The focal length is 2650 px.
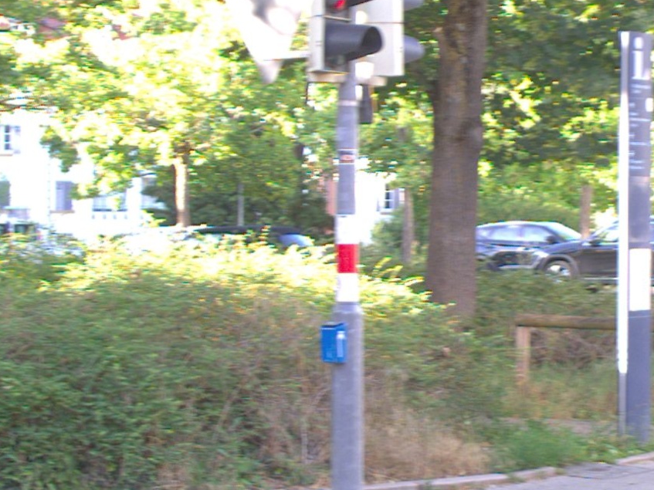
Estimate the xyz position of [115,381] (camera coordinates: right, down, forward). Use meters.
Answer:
(-1.12, 0.72, 13.99)

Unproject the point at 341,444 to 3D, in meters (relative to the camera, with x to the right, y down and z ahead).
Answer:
(0.09, 1.14, 15.16)

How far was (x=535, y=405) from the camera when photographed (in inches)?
817

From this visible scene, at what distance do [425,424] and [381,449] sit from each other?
2.54 meters

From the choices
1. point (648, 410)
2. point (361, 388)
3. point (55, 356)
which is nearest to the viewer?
point (361, 388)

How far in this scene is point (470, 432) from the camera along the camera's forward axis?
16229 millimetres

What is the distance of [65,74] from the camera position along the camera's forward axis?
132 ft

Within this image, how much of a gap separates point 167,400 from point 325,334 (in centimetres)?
189

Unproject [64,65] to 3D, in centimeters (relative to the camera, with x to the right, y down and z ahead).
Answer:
(-397, -269, 4019)

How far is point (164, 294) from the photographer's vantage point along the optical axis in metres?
15.2

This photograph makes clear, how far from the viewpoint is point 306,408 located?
15040 mm

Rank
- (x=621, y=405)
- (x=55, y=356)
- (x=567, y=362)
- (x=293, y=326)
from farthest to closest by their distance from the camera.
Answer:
(x=567, y=362)
(x=621, y=405)
(x=293, y=326)
(x=55, y=356)

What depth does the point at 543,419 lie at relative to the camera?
17.5 m

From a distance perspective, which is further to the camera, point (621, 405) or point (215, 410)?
point (621, 405)

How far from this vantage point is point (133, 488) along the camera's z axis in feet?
46.0

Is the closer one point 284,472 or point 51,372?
point 51,372

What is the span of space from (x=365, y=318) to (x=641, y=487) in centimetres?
199

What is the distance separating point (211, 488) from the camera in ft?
46.4

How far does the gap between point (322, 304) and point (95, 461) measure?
2147 mm

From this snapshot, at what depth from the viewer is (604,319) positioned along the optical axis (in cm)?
2063

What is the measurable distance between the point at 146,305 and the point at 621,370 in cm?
717

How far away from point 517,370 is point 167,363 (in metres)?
7.56

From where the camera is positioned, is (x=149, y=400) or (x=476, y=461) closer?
(x=149, y=400)
